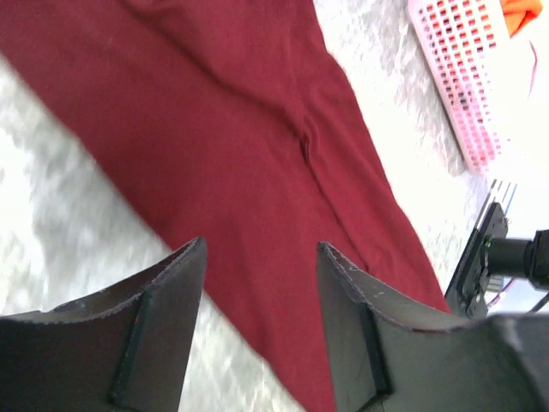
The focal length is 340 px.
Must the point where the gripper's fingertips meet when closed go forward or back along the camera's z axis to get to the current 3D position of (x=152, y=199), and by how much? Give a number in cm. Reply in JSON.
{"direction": "forward", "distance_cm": 7.6}

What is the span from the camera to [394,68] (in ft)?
1.325

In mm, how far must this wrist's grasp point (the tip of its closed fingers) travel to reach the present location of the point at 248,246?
123

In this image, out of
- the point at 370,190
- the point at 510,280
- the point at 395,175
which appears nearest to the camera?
the point at 370,190

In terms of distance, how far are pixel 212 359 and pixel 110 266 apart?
4.14 inches

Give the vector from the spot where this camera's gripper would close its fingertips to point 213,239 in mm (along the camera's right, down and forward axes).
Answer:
(-39, 5, 103)

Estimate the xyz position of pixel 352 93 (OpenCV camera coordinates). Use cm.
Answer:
(7.9, -11.2, 33.0)

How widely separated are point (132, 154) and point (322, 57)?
0.197 meters

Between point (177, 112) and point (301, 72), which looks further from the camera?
point (301, 72)

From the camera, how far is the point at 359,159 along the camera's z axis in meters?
0.338

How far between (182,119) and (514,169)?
17.52 inches

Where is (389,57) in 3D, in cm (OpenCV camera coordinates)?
(14.0, -18.0, 39.9)

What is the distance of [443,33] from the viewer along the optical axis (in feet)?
1.301

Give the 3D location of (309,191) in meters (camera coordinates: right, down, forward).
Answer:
(0.033, -0.015, 0.309)

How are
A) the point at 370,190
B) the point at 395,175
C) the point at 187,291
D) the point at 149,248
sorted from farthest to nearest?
the point at 395,175
the point at 370,190
the point at 149,248
the point at 187,291

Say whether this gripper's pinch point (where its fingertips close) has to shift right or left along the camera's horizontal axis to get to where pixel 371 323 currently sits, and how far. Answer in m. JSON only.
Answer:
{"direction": "right", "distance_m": 0.026}

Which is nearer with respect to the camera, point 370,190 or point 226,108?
point 226,108

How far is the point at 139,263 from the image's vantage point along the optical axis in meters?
0.221

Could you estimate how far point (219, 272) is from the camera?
0.830ft

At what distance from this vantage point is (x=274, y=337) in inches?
11.19

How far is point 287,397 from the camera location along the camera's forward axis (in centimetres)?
29.8

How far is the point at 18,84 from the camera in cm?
18.3

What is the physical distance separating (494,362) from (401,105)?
0.426m

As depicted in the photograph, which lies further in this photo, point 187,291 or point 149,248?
point 149,248

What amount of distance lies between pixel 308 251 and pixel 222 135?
12.9 cm

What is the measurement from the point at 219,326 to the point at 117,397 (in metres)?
0.191

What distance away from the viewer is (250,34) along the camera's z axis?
269mm
